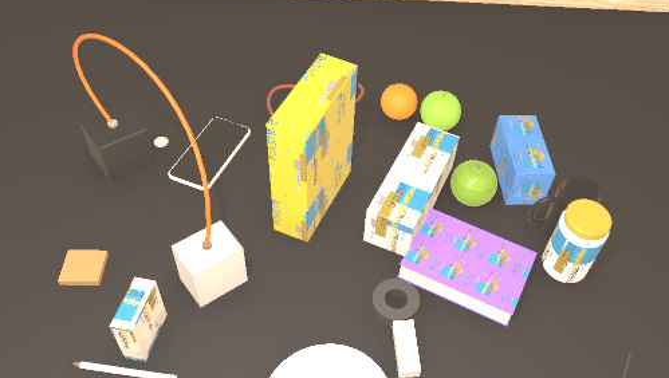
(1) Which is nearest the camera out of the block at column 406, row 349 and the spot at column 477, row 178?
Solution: The block at column 406, row 349.
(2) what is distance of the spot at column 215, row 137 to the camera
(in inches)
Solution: About 43.7 inches.
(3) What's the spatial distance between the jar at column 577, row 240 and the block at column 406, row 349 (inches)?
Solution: About 10.8 inches.
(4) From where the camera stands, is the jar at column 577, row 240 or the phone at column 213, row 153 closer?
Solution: The jar.
